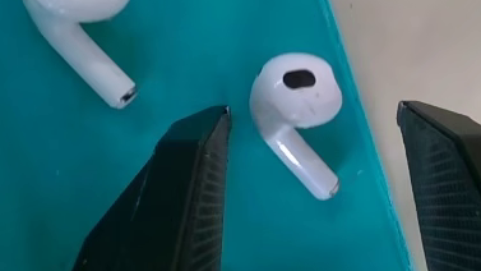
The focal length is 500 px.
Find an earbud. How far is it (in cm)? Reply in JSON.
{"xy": [296, 96], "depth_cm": 11.0}
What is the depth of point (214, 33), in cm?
11.8
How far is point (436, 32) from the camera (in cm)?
14.2
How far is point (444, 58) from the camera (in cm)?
14.4
